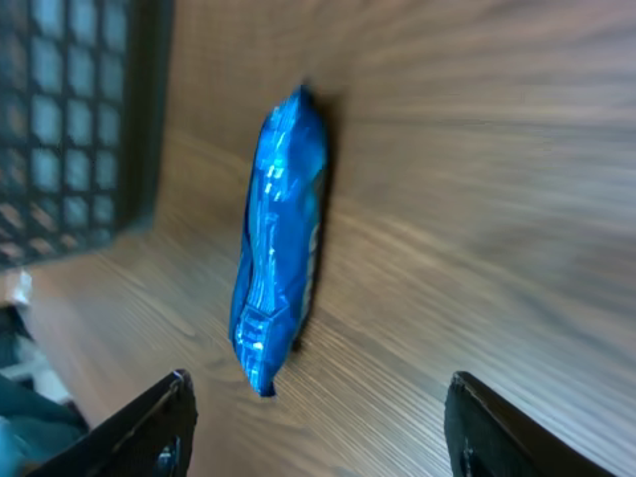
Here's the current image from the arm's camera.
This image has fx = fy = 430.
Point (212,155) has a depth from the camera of 341 millimeters.
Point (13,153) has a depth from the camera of 290 millimeters.
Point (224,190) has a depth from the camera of 335 millimeters.
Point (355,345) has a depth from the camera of 266 millimeters.
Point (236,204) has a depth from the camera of 328 millimeters.
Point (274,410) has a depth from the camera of 323 millimeters.
